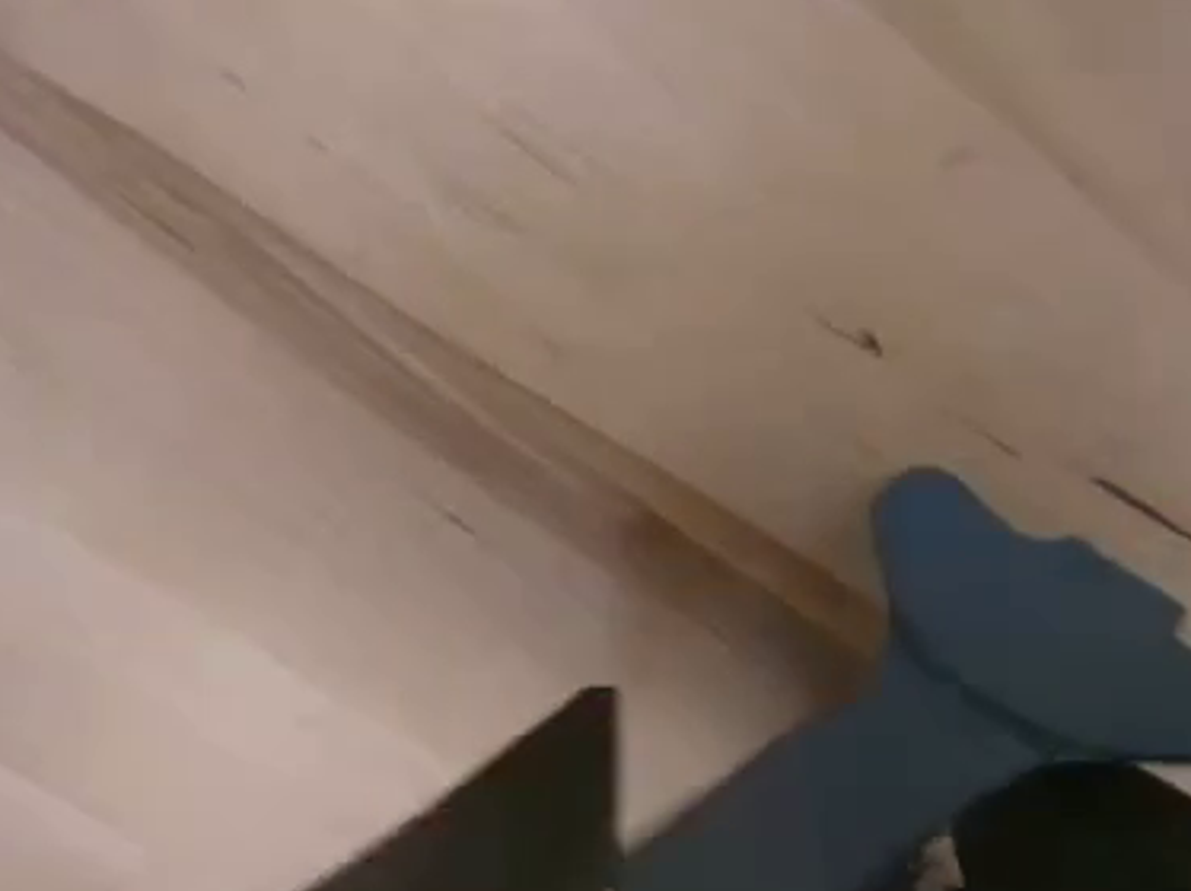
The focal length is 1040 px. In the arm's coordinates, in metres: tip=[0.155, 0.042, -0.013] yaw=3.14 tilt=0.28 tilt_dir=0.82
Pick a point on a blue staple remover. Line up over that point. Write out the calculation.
Blue staple remover: at (1039, 653)
Spot straight below the gripper: (793, 725)
Gap right in the image ≈ 0.021 m
Gap up in the image ≈ 0.019 m
Image right, in the arm's axes = (cos(yaw), sin(yaw)) = (cos(3.14), sin(3.14)) = (-1.000, 0.002)
Image up, in the arm's axes = (-sin(yaw), cos(yaw)) = (-0.002, -1.000)
Move = gap right × image right + gap up × image up = 0.021 × (-1.000, 0.002) + 0.019 × (-0.002, -1.000) = (-0.021, -0.019) m
New position = tip + move = (0.155, 0.042) + (-0.021, -0.019) = (0.134, 0.023) m
Length of the move = √((-0.021)² + (-0.019)²) = 0.028 m
Lined up before the move (within 0.02 m)? 0.028 ≥ 0.02, so no
